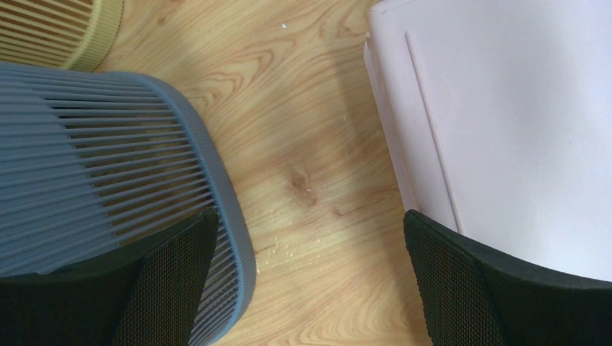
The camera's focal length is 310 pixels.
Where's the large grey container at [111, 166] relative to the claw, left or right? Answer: left
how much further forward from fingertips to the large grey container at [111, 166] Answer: 0.028 m
